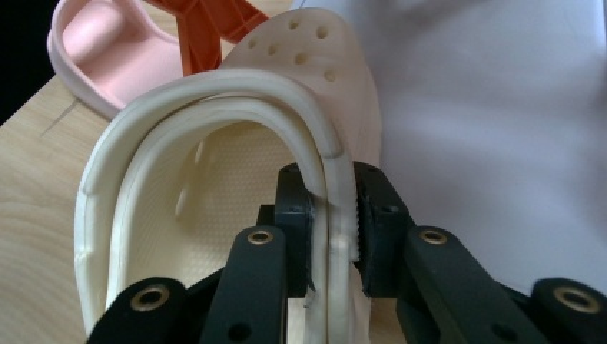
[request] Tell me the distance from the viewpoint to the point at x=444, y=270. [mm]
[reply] about 61 millimetres
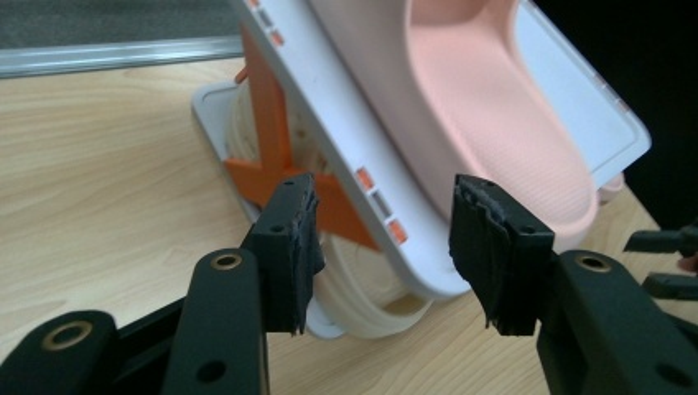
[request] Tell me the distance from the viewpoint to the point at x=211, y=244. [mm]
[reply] about 287 millimetres
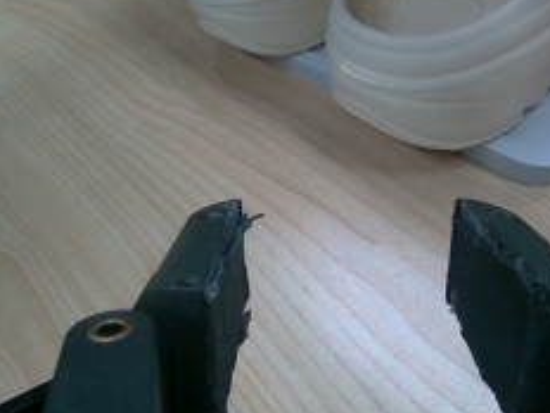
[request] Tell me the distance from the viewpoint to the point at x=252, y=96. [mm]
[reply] about 280 millimetres
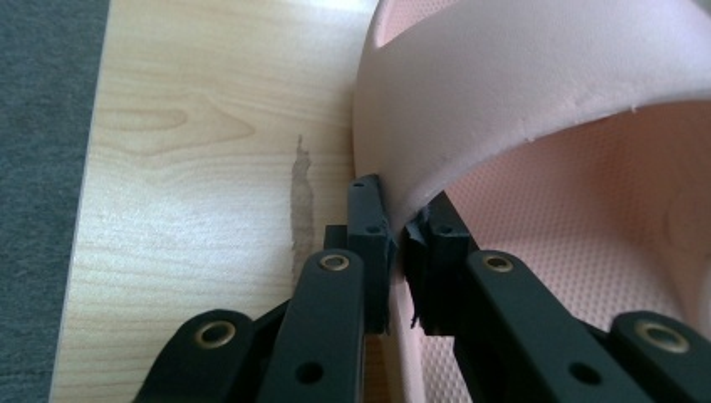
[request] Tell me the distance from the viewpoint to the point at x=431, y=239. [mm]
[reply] about 79 millimetres
